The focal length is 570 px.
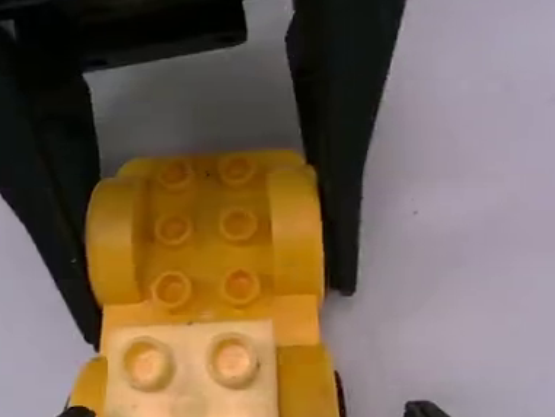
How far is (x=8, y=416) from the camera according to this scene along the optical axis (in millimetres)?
143

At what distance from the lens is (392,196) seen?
0.171 m

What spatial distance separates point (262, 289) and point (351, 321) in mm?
31

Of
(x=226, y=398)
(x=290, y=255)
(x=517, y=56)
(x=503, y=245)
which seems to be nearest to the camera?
(x=226, y=398)

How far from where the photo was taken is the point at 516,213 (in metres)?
0.167

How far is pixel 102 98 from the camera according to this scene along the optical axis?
0.630 feet

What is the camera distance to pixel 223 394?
0.369 feet

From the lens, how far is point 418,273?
15.9 centimetres

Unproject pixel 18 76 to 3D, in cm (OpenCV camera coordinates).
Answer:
(-5.3, -2.7, 11.4)

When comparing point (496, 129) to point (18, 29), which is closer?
point (18, 29)

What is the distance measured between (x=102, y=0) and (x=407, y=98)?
4.22 inches

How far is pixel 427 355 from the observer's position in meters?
0.149

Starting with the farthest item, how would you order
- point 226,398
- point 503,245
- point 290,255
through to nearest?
point 503,245
point 290,255
point 226,398

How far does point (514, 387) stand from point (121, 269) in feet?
0.333

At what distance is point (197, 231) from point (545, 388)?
0.095 metres

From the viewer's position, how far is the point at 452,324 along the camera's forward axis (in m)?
0.152

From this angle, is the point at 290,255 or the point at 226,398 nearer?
the point at 226,398

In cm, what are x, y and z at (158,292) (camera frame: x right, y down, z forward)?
(-2.8, 2.0, 13.3)

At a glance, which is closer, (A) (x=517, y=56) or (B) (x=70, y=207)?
(B) (x=70, y=207)

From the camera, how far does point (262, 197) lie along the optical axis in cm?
14.6

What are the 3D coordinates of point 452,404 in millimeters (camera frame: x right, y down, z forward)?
(43, 49, 142)

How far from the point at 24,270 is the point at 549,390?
146 millimetres

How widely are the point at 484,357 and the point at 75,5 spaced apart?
0.417 ft
